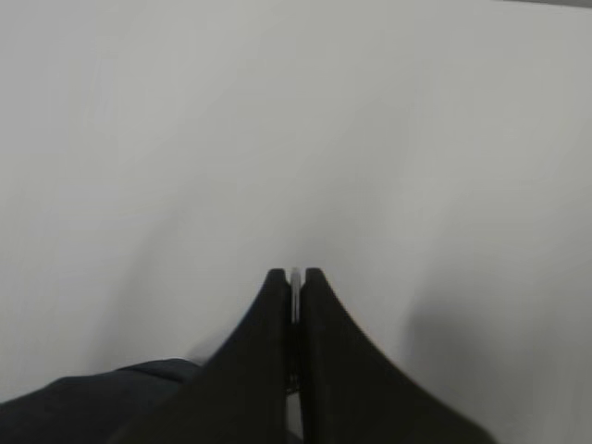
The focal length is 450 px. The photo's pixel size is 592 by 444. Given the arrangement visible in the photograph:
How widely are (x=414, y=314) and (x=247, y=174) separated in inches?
5.11

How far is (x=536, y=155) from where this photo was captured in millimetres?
232

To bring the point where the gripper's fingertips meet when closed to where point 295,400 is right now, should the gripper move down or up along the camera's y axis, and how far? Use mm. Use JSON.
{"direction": "down", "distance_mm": 68}

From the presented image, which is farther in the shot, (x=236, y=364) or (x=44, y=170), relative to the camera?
(x=44, y=170)

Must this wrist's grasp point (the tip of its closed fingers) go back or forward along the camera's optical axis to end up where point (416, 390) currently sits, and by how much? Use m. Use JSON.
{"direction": "back", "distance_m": 0.052}

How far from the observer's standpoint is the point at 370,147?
26.2cm

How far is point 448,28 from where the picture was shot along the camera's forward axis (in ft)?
0.904

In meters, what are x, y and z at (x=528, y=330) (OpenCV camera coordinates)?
(0.102, 0.055, 0.202)

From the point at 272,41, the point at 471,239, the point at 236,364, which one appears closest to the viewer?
the point at 236,364

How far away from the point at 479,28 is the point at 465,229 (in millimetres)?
126

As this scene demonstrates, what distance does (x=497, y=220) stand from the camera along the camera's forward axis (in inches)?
8.81

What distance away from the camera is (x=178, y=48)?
0.337 m

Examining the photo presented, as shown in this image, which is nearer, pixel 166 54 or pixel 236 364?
pixel 236 364

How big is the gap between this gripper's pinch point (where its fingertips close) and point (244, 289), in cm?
13.7

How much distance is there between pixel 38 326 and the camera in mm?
292

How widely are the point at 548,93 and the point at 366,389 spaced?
230mm

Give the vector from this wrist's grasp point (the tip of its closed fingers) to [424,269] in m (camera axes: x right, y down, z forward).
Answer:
(0.063, 0.006, 0.104)

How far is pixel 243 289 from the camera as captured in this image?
25.3 cm

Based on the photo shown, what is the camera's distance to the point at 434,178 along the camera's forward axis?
0.797ft

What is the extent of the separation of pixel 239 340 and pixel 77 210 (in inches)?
10.64

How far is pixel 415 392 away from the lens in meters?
0.068

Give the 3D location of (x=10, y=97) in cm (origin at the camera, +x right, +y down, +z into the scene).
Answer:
(-23.6, -8.8, 37.5)

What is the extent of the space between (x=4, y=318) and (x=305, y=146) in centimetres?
22.9

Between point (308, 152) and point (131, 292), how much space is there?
5.42 inches

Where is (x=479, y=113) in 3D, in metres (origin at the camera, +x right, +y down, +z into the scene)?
(0.099, -0.050, 0.250)

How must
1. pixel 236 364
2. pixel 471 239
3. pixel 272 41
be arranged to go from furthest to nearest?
1. pixel 272 41
2. pixel 471 239
3. pixel 236 364
